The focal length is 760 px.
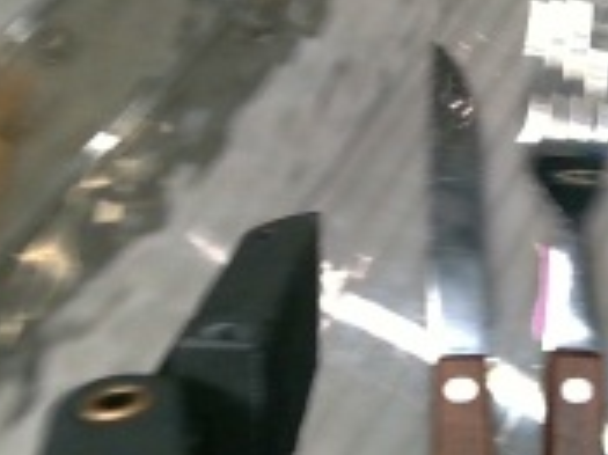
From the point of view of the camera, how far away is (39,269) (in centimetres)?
20.1

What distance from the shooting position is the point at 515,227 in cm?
20.0

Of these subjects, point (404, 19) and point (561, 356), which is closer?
point (561, 356)

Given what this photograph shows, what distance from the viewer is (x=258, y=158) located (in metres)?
0.229

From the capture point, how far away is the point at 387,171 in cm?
21.7

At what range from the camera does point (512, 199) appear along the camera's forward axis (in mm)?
204

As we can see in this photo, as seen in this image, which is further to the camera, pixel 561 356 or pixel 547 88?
pixel 547 88

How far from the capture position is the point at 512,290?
0.628 feet

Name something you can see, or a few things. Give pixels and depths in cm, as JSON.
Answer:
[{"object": "knife", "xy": [460, 387], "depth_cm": 17.3}]

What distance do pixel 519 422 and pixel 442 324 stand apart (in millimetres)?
30

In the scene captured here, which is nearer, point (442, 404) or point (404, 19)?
point (442, 404)

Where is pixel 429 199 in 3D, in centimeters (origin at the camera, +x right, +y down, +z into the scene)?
(3.6, -0.8, 21.0)

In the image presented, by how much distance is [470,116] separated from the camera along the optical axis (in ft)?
0.723

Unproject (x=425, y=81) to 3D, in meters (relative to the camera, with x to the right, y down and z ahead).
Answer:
(0.038, -0.045, 0.230)

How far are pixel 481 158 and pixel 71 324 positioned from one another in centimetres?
12.3

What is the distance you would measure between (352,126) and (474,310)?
0.070 metres

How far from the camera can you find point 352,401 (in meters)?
0.187

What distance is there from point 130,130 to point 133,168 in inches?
0.50
